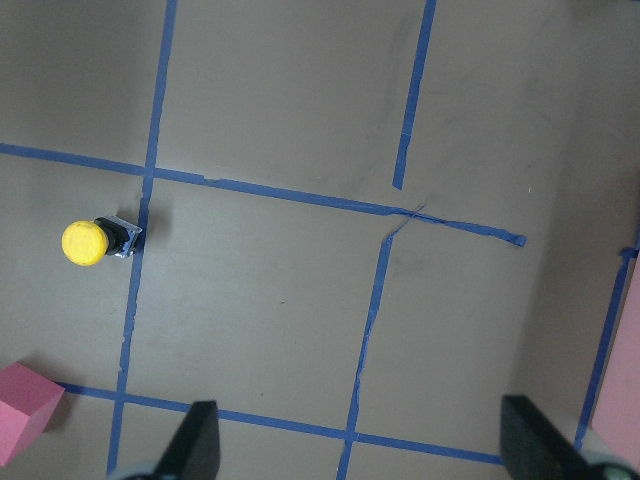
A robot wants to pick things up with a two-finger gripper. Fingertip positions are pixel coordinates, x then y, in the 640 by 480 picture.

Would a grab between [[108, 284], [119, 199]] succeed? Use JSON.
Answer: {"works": true}

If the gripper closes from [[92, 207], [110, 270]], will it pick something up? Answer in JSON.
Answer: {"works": true}

